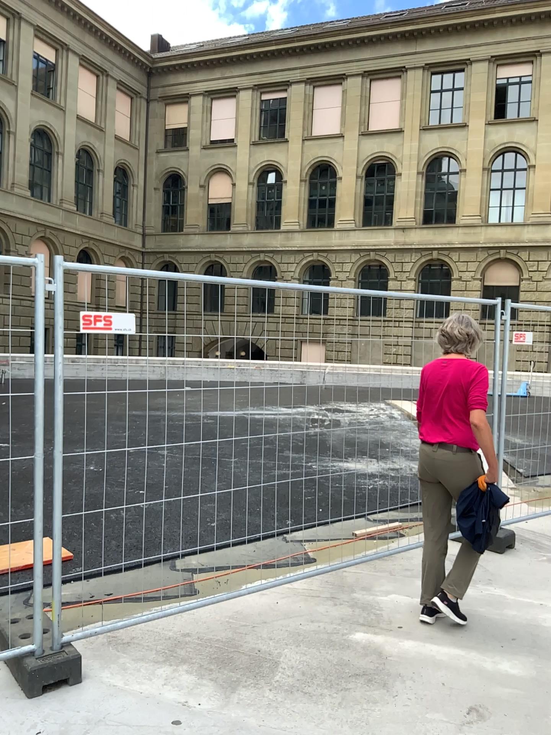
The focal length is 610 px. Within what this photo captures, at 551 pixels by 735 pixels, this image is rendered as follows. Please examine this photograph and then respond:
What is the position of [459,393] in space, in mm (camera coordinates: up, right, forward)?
(-156, 1017, 3416)

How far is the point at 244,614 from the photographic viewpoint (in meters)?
3.57

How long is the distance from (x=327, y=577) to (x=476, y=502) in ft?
4.04

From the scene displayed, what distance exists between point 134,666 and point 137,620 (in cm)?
47

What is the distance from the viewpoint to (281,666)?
3.03m

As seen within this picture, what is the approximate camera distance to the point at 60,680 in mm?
2826

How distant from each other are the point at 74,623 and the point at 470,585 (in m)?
2.50

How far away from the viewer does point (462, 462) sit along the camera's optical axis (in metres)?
3.39

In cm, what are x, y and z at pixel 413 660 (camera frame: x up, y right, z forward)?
(-149, 69, 309)

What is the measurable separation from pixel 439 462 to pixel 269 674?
1400 millimetres

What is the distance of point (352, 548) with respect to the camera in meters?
4.70

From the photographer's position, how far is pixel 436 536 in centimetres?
347

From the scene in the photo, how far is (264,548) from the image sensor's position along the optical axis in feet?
15.1

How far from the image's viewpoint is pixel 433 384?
3.45 m

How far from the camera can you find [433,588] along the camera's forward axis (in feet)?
11.5

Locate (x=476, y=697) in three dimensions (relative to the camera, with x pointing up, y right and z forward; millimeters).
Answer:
(-1508, 906, 2783)
